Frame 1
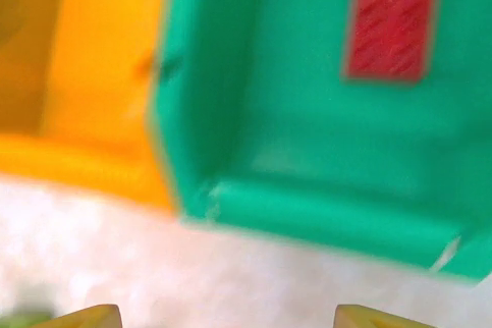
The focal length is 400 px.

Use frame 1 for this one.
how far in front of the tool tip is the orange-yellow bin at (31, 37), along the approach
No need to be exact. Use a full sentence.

The fingertips would draw even with the orange-yellow bin at (31, 37) after a forward move of 161 mm.

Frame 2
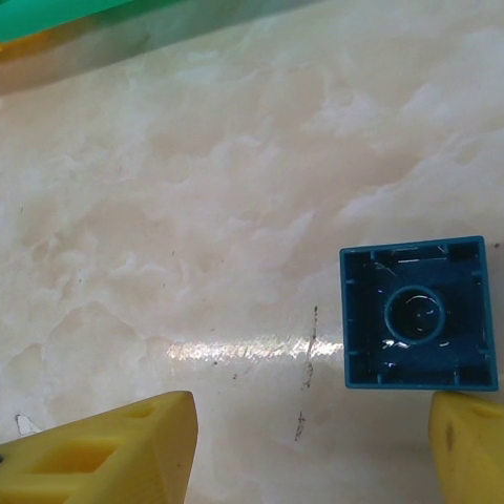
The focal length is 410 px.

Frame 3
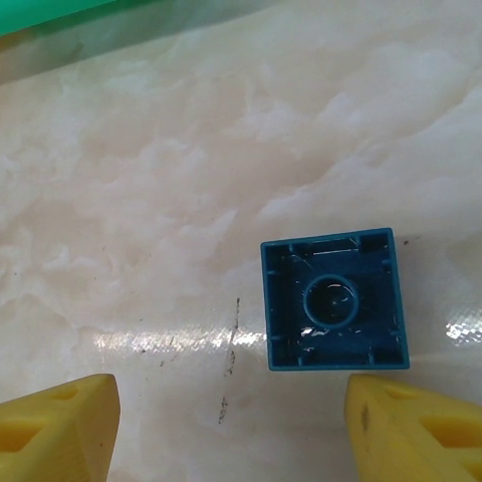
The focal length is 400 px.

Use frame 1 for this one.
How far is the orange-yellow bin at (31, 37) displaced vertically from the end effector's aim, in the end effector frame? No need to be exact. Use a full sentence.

In the wrist view, the vertical jog that puts the tool tip in line with the orange-yellow bin at (31, 37) is 45 mm up.

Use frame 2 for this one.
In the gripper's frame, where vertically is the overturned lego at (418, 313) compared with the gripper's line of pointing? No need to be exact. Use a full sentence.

In the wrist view, the vertical jog that puts the tool tip in line with the overturned lego at (418, 313) is 18 mm up.

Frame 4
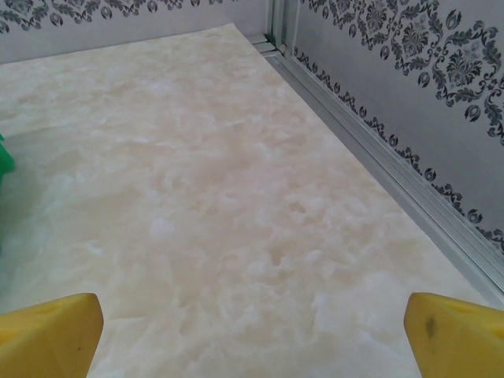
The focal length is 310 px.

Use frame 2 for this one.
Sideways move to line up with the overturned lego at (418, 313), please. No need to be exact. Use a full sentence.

Lining my fingers up with the overturned lego at (418, 313) takes a sideways move of 25 mm to the right.

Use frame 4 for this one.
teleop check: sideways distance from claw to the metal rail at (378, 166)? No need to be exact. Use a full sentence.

The side-to-side move that centers the gripper on the metal rail at (378, 166) is 127 mm to the right.

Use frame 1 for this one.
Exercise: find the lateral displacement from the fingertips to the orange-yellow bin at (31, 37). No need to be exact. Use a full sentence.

The left-right offset of the orange-yellow bin at (31, 37) with respect to the end effector is 107 mm to the left.

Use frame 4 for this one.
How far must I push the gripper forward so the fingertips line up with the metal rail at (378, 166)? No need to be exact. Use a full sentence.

The along-axis distance from the fingertips to the metal rail at (378, 166) works out to 220 mm.

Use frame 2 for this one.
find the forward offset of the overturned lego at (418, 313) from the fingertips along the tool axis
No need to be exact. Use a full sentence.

The approach depth from the fingertips to the overturned lego at (418, 313) is about 13 mm.

